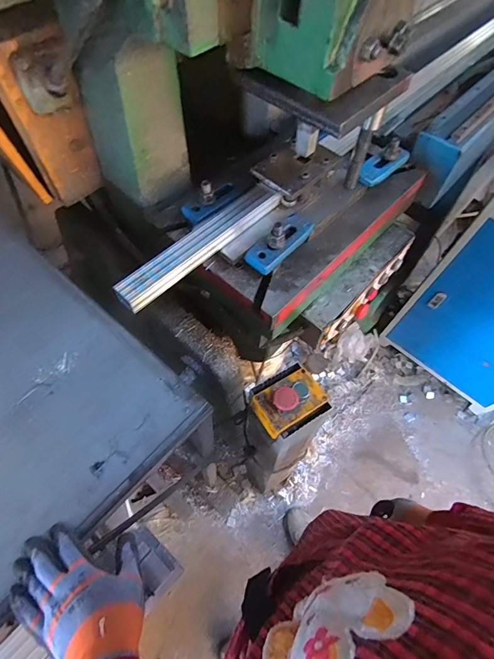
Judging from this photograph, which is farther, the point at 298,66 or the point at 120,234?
the point at 120,234

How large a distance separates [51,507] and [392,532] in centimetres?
38.2

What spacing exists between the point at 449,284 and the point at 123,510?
1216 mm

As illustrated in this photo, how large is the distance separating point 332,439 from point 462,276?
696 mm

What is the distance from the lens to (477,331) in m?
1.155

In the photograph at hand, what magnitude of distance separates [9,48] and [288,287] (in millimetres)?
533

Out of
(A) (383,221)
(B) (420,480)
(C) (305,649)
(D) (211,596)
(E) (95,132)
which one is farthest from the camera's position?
(B) (420,480)

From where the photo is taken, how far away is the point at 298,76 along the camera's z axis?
477 millimetres

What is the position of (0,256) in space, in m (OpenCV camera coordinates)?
(-0.391, -0.116, 0.580)

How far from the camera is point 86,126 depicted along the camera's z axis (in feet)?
2.141

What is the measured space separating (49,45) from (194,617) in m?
1.390

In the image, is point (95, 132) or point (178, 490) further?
point (178, 490)

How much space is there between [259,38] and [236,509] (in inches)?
48.14

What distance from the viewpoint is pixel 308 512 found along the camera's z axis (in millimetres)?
1219

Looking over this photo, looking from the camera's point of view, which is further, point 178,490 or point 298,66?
point 178,490

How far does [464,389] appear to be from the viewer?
1.351 metres

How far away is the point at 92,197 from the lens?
762mm

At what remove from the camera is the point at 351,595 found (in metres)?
0.243

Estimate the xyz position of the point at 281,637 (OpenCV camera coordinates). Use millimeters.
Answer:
(27, 240, 285)

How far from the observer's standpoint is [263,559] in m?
1.167

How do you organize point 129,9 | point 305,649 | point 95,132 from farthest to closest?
point 95,132, point 129,9, point 305,649

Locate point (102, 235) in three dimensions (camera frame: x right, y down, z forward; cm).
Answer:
(-32.7, -21.2, 82.4)

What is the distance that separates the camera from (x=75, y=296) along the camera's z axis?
22.45 inches
